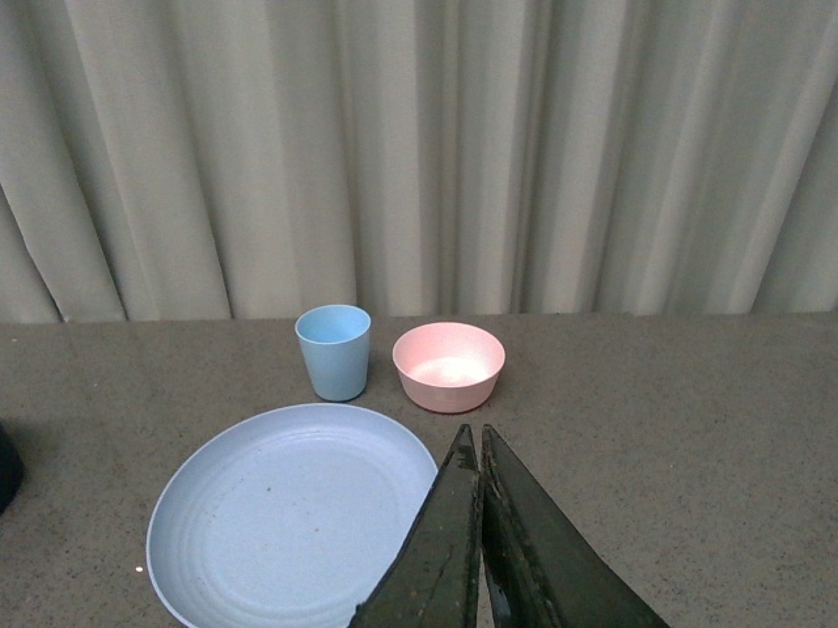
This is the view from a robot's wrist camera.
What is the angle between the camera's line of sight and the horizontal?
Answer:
29°.
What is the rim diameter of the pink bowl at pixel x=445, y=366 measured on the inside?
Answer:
4.5 inches.
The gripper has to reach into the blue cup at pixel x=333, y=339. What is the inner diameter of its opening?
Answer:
2.8 inches.
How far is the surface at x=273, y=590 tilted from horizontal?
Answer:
5°.
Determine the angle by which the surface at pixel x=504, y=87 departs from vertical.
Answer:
4°.
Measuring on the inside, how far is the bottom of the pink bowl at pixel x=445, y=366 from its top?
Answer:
1.7 inches.
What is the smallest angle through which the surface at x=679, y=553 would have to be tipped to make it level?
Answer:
0°.
